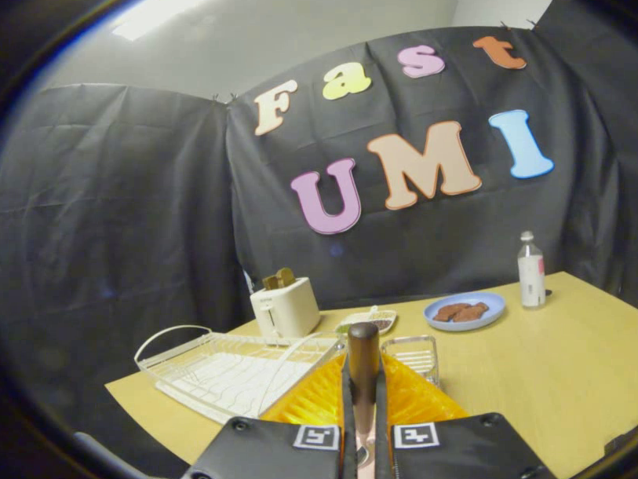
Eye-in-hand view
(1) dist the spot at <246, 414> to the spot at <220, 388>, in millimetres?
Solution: 121
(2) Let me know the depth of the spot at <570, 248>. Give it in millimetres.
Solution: 535
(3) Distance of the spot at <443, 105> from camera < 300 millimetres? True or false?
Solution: False.
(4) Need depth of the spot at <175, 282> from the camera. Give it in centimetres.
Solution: 82.7
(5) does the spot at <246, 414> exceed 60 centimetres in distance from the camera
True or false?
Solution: False.
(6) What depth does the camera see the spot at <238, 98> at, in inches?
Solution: 47.2
